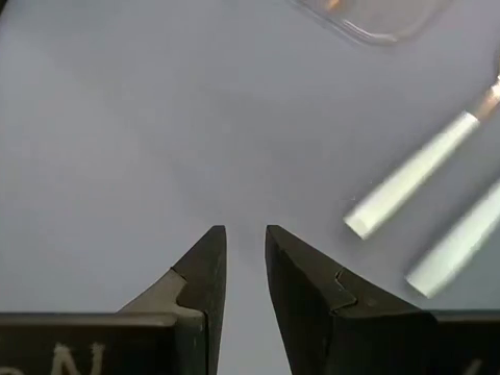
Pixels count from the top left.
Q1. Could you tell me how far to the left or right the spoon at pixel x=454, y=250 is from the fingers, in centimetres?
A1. 11.5 cm to the right.

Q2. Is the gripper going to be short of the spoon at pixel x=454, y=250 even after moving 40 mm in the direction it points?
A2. Yes.

